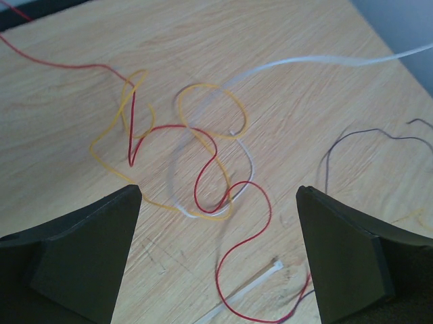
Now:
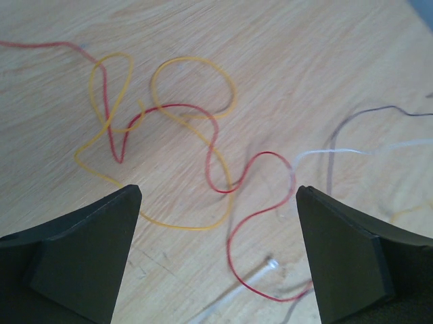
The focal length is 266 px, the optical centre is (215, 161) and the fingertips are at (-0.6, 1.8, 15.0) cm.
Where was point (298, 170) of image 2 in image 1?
[298, 182]
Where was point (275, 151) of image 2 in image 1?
[278, 164]
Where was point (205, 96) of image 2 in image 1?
[218, 114]
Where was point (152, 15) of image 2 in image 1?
[174, 45]
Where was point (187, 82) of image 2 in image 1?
[202, 102]
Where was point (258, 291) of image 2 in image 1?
[266, 291]
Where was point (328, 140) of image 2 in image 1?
[323, 156]
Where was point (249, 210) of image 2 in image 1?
[256, 216]
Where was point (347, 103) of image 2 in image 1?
[339, 125]
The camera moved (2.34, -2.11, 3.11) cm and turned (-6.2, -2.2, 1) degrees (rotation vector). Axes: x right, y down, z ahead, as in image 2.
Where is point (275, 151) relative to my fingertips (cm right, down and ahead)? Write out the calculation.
In image 1: (278, 164)
Lens distortion: small
Corrected for the turn = (278, 164) rotated by (6.2, 2.2, -1) degrees = (289, 134)
Parallax in y = 134 - 151 = -17 px
Pixels from centre = 134 - 161 = -27 px
Depth = (focal length * move down - pixels from centre * move ahead) / parallax = (266 * (-2.11) - (-27) * 3.11) / (-17) = (-561.26 - (-83.97)) / (-17) = -477.29 / (-17) = 28.1 cm
Right of the camera = (x - centre x) * depth / focal length = (275 - 215) * 28.1 / 266 = 6.3 cm
Down from the camera = (y - centre y) * depth / focal length = (151 - 161) * 28.1 / 266 = -1.1 cm
Offset = (right, down, depth) - fingertips = (6.3, -1.1, 28.1) - (-0.6, 1.8, 15.0) = (6.9, -2.9, 13.1) cm
Between the fingers? no
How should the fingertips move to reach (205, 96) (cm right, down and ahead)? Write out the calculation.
In image 1: (218, 114)
Lens distortion: small
Corrected for the turn = (218, 114) rotated by (6.2, 2.2, -1) degrees = (227, 83)
Parallax in x = 227 - 205 = 22 px
Pixels from centre = 227 - 215 = 12 px
Depth = (focal length * move right - pixels from centre * move ahead) / parallax = (266 * 2.34 - 12 * 3.11) / 22 = (622.44 - 37.32) / 22 = 585.12 / 22 = 26.6 cm
Right of the camera = (x - centre x) * depth / focal length = (205 - 215) * 26.6 / 266 = -1.0 cm
Down from the camera = (y - centre y) * depth / focal length = (96 - 161) * 26.6 / 266 = -6.5 cm
Offset = (right, down, depth) - fingertips = (-1.0, -6.5, 26.6) - (-0.6, 1.8, 15.0) = (-0.4, -8.3, 11.6) cm
Between the fingers? no
